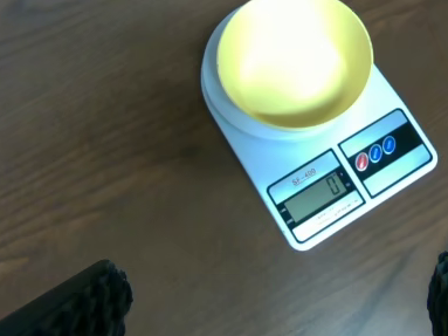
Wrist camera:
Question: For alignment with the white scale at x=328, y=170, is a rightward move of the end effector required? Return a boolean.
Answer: True

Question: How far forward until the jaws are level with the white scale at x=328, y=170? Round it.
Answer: 22 centimeters.

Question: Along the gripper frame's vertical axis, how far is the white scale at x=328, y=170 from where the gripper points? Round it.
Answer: 9 centimeters down.

